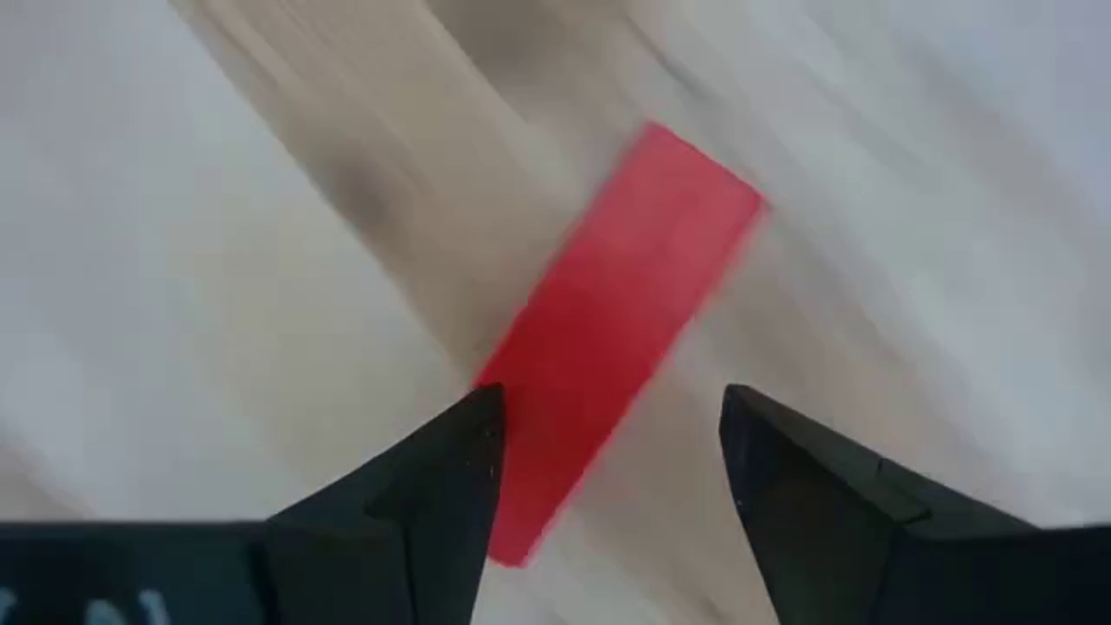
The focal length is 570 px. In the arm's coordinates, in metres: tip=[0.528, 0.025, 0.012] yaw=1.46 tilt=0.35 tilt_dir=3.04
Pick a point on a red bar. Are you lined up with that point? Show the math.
Red bar: pixel (618, 330)
Spot straight below the gripper: (617, 409)
Error right in the picture ≈ 0.000 m
Error up in the picture ≈ 0.015 m
Picture right, in the arm's axes = (cos(yaw), sin(yaw)) = (cos(1.46), sin(1.46)) = (0.111, 0.994)
Picture up, in the arm's axes = (-sin(yaw), cos(yaw)) = (-0.994, 0.111)
Move = error right × picture right + error up × picture up = 0.000 × (0.111, 0.994) + 0.015 × (-0.994, 0.111) = (-0.015, 0.002) m
Target = tip + move = (0.528, 0.025) + (-0.015, 0.002) = (0.513, 0.027) m
Length of the move = √((-0.015)² + 0.002²) = 0.015 m
Lined up (within 0.02 m)? 0.015 < 0.02, so yes
